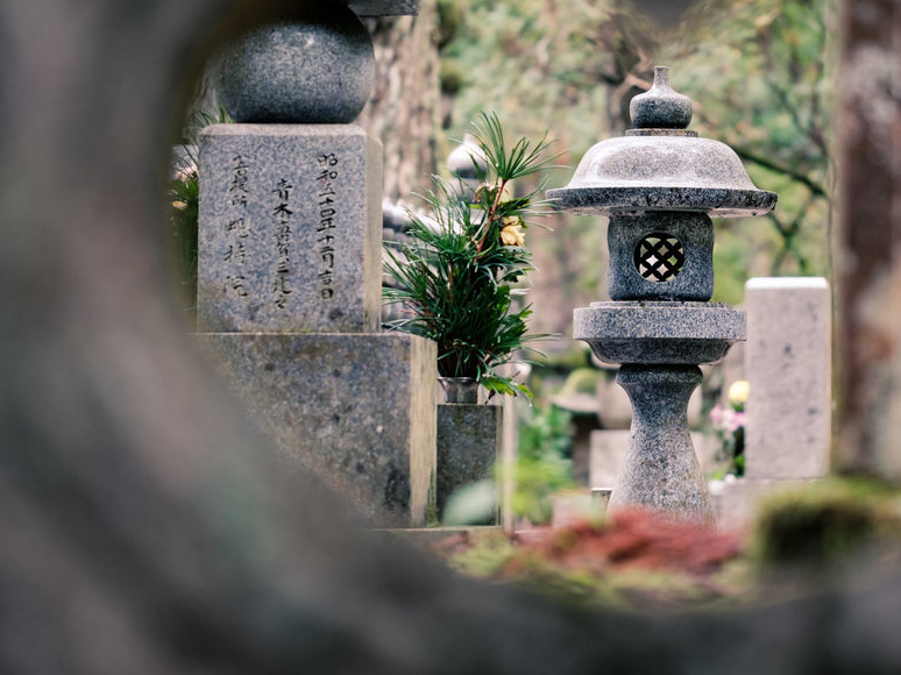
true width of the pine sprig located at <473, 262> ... 0.36 m.
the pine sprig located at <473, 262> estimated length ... 0.68 m.
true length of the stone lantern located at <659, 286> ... 1.16 m.
